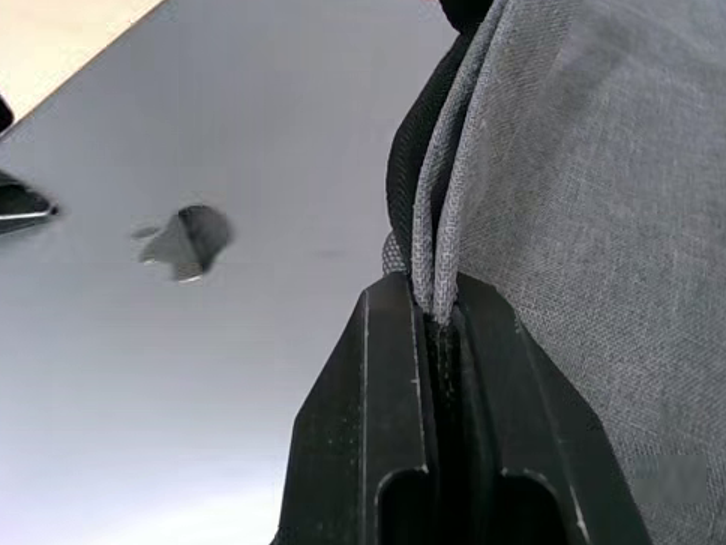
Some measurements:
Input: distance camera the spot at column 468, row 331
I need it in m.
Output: 0.074 metres
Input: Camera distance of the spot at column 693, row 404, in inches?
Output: 4.0 inches
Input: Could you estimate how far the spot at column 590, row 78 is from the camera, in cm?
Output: 15.1 centimetres
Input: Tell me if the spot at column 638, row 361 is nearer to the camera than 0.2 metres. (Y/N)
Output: Y
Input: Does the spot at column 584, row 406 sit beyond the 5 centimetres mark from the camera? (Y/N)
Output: Y
